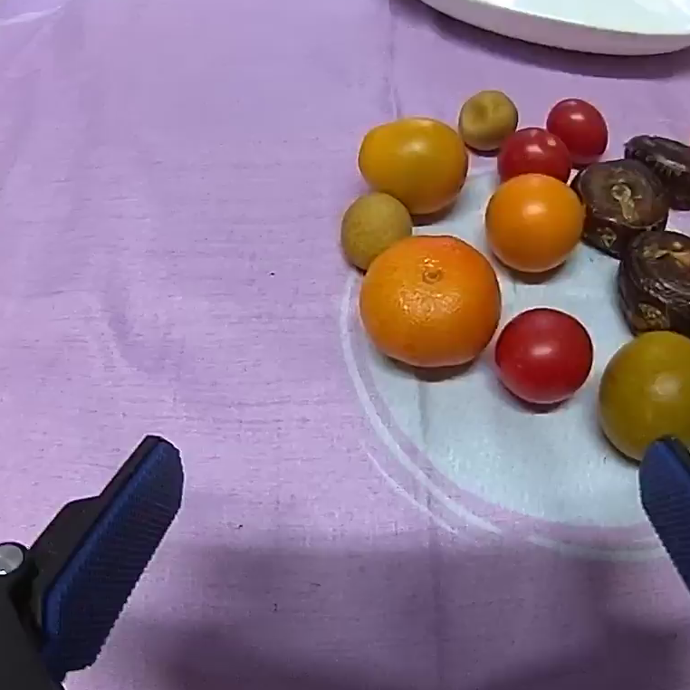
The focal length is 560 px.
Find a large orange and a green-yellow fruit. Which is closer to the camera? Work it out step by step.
Large orange: pixel (429, 301), depth ≈ 16.0 cm
Green-yellow fruit: pixel (374, 220), depth ≈ 19.2 cm
Comparison: 16.0 < 19.2
Closer to the camera: large orange
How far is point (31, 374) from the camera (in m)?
0.168
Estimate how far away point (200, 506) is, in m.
0.147
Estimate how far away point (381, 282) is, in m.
0.165
